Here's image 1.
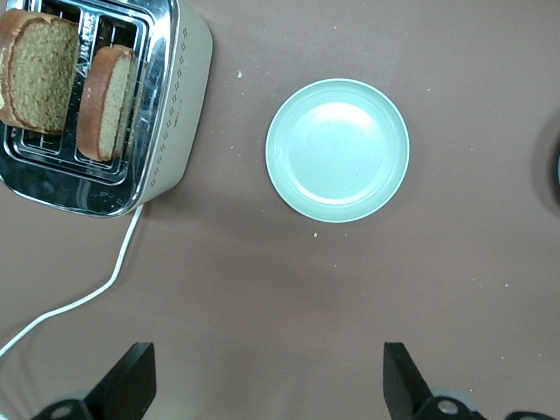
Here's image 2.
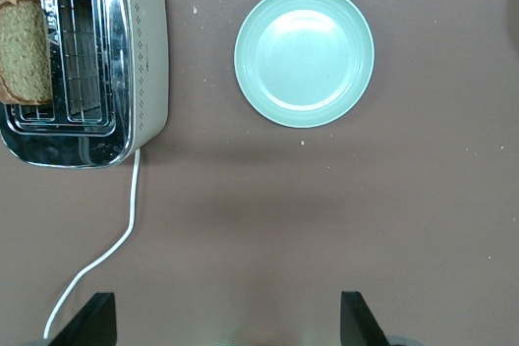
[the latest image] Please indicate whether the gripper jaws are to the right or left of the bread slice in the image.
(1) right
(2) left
1

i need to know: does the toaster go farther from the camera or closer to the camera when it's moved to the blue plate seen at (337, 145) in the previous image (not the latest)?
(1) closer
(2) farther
2

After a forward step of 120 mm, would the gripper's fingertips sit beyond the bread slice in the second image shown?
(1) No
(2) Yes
1

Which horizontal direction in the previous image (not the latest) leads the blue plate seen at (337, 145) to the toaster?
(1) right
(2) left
2

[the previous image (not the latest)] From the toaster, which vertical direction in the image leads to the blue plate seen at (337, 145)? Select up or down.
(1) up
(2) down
2

